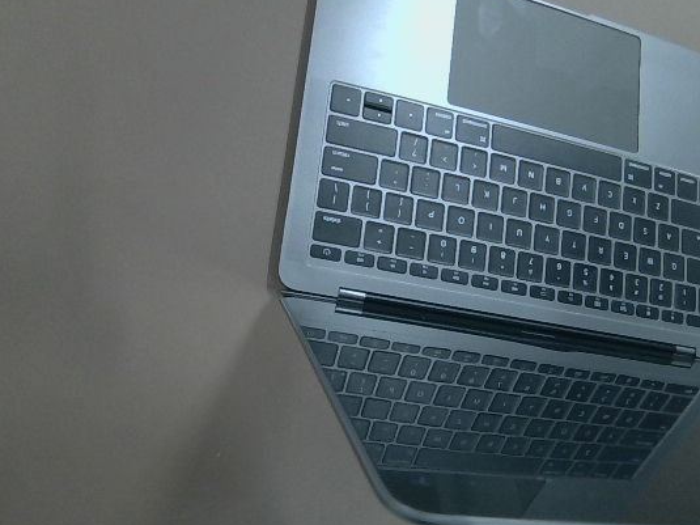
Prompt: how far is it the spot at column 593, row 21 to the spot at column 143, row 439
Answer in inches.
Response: Just about 14.8 inches.

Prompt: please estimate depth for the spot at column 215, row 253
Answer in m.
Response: Estimated at 0.317 metres.

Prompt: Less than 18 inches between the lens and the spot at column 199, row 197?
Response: Yep

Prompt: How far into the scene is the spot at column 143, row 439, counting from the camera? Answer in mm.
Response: Approximately 292 millimetres.

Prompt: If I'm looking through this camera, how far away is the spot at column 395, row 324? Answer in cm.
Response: It's 30.3 centimetres away.

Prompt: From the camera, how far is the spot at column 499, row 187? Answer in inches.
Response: The spot at column 499, row 187 sits about 14.3 inches away.

